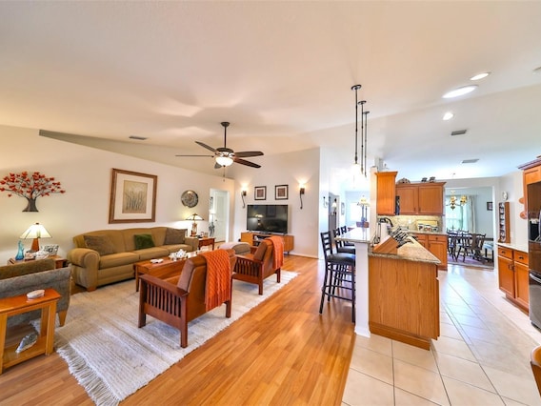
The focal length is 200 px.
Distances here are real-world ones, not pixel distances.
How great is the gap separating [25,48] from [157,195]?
411 cm

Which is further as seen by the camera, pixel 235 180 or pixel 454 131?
pixel 235 180

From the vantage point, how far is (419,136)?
4.59 meters

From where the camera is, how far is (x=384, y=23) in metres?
1.65

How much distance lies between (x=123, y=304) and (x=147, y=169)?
11.7 feet

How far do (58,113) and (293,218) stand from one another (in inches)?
214

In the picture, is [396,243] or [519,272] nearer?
[396,243]

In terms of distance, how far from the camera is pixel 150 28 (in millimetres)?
1621

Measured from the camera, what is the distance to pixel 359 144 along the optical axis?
210 inches

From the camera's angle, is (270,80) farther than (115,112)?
No

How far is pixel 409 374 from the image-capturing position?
1.70 m

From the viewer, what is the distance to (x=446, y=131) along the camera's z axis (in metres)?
4.28

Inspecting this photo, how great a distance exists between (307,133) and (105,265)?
16.6ft

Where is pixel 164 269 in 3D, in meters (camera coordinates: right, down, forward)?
(-1.49, 0.93, 2.87)

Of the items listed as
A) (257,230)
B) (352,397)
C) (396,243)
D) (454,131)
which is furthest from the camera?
(257,230)

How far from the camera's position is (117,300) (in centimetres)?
301

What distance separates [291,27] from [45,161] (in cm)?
481

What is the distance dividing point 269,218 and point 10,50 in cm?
568

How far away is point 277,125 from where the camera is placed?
4.13 meters

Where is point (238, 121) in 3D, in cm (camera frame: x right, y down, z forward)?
(-60, -155, 384)

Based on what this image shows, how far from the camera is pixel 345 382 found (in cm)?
163

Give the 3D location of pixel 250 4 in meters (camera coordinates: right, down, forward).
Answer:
(-0.14, -1.44, 1.46)

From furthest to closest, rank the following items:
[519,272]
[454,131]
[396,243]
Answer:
1. [454,131]
2. [519,272]
3. [396,243]
